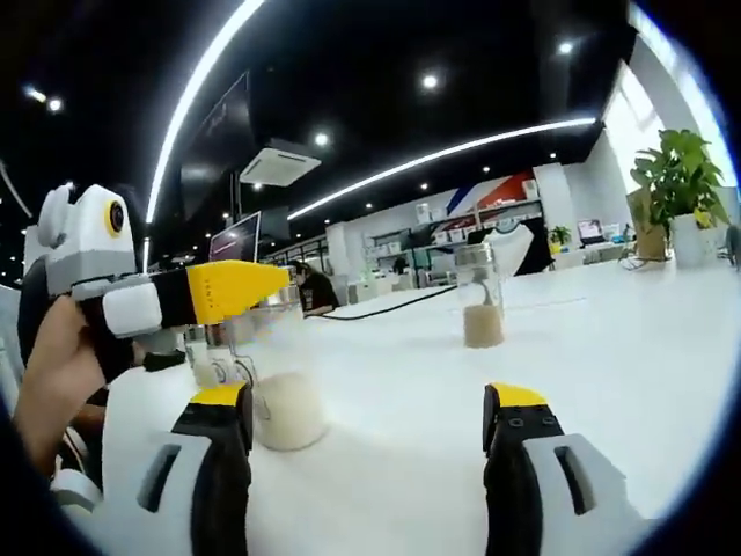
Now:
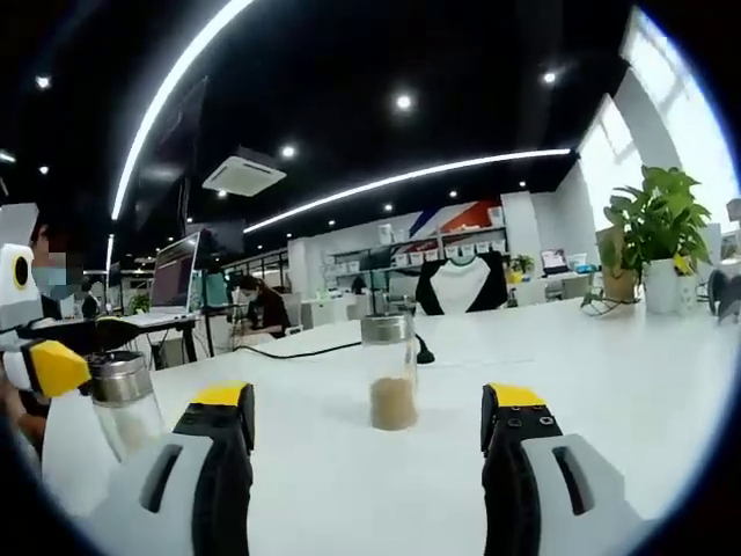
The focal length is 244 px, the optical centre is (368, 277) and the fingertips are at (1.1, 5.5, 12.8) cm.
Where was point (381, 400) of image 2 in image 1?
[474, 321]
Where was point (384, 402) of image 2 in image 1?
[478, 323]
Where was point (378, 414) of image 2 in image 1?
[471, 334]
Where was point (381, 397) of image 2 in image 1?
[474, 319]
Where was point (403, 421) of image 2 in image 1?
[494, 339]
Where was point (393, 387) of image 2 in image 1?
[484, 311]
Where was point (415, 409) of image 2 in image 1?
[501, 332]
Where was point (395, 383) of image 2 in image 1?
[485, 309]
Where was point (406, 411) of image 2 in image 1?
[497, 331]
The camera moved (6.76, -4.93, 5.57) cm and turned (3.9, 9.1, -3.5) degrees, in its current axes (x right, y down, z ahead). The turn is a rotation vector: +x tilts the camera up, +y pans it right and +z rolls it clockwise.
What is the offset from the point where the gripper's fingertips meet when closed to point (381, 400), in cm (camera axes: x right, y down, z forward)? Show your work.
Same point in image 1: (474, 321)
Lens distortion: too large to triangulate
Estimated depth ≈ 22.8 cm
Right of the camera ≈ 1.4 cm
Down from the camera ≈ 12.7 cm
From the fingertips = (right, down, depth) - fingertips = (1.4, 12.7, 22.8) - (1.1, 5.5, 12.8) = (0.3, 7.2, 10.0) cm
Would closing now pinch that exact spot? no
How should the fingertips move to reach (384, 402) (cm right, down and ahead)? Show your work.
Same point in image 1: (478, 323)
Lens distortion: too large to triangulate
Estimated depth ≈ 22.6 cm
Right of the camera ≈ 1.7 cm
Down from the camera ≈ 12.8 cm
From the fingertips = (right, down, depth) - fingertips = (1.7, 12.8, 22.6) - (1.1, 5.5, 12.8) = (0.6, 7.3, 9.8) cm
Would closing now pinch that exact spot? no
